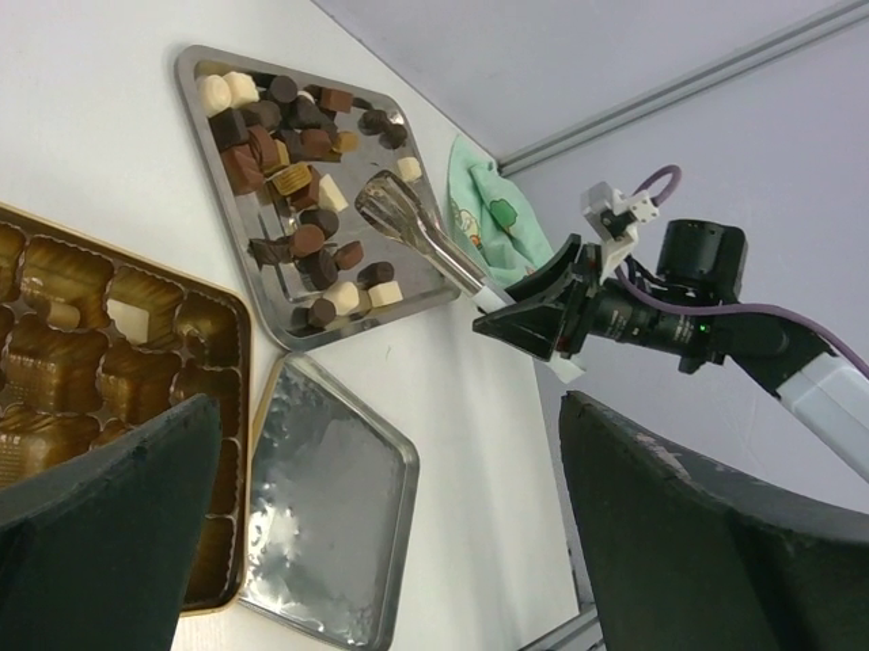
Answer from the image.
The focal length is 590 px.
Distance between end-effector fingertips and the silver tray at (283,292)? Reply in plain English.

Approximately 13.6 inches.

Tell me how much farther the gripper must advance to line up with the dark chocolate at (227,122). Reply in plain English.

That'd be 13.0 inches.

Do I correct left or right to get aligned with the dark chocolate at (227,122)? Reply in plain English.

That's left.

